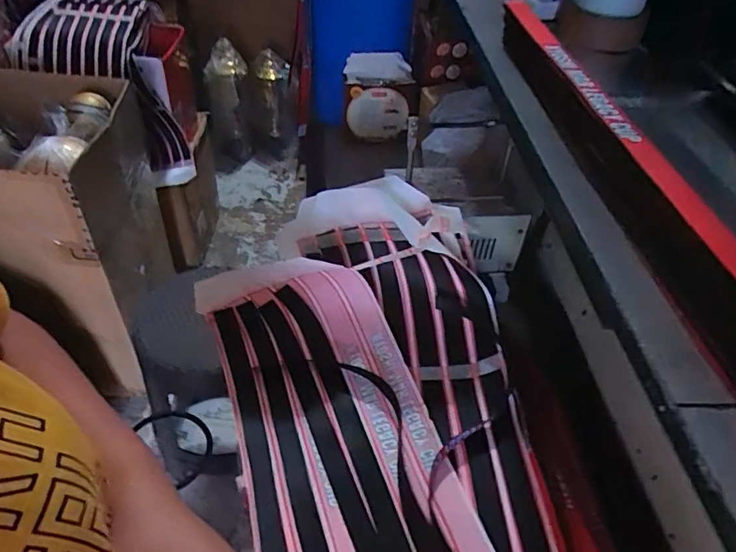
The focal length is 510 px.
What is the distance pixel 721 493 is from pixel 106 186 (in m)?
1.303

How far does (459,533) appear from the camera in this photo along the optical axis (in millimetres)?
488

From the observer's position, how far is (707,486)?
251mm

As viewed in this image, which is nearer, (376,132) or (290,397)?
(290,397)

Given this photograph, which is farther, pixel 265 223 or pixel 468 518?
pixel 265 223

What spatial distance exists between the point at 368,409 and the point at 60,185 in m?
0.762

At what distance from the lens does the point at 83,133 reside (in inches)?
47.43

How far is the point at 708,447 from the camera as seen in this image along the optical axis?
0.261 m

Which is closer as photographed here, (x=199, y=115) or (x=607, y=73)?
(x=607, y=73)

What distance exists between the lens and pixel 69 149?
1087 millimetres

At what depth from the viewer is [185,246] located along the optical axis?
171.7cm

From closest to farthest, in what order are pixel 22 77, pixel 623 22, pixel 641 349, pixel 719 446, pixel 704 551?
1. pixel 719 446
2. pixel 641 349
3. pixel 704 551
4. pixel 623 22
5. pixel 22 77

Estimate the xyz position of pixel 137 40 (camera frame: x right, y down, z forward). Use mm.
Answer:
(-683, -695, 1496)

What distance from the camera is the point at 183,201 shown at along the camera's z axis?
1.637 m

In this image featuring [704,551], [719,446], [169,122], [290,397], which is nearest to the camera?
[719,446]

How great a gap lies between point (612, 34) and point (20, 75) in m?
1.390

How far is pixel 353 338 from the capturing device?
0.628 meters

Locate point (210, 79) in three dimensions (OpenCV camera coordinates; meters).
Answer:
(-0.707, -0.878, 2.281)

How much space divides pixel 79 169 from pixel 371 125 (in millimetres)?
682

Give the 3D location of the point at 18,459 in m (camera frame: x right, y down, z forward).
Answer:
(-0.150, 0.079, 0.215)

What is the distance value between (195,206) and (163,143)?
251 mm

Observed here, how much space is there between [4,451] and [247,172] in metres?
2.296

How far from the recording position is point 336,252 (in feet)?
2.264
